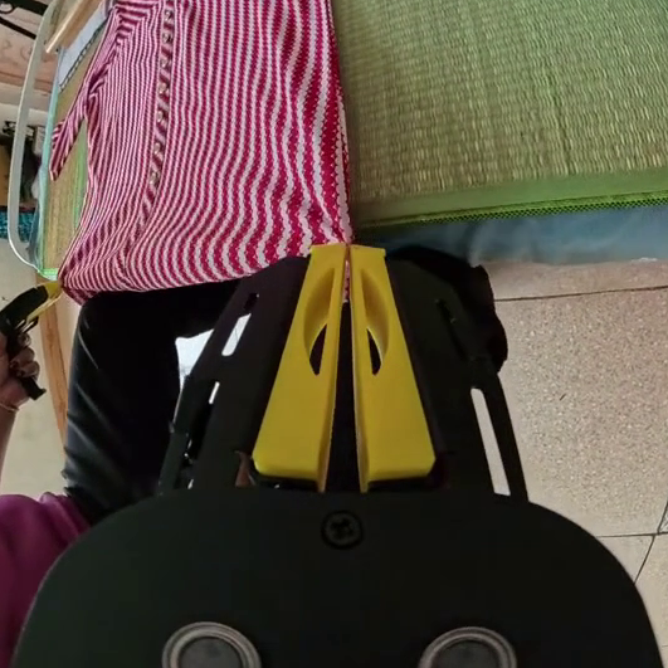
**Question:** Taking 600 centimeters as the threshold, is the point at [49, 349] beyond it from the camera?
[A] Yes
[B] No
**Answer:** B

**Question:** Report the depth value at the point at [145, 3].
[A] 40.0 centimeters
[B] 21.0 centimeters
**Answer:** A

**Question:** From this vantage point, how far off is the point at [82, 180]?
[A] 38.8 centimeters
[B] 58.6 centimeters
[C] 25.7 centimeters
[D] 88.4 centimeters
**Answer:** B

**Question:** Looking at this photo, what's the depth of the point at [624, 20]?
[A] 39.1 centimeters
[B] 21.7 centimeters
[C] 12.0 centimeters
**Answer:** C

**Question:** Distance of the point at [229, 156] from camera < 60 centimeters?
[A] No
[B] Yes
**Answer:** B

